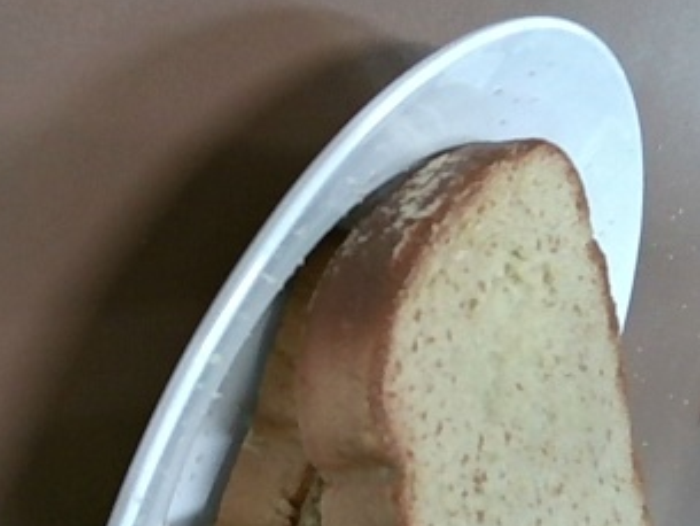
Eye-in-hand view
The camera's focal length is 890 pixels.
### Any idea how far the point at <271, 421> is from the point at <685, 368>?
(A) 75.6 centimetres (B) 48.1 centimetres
B

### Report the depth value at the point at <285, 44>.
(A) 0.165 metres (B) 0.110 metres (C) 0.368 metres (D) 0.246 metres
A

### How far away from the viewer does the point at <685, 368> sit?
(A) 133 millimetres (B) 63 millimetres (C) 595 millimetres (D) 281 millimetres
C

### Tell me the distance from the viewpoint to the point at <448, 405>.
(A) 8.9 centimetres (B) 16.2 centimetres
B

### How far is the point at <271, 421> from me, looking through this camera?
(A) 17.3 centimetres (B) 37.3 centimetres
A

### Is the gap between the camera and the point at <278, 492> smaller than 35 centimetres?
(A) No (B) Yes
B

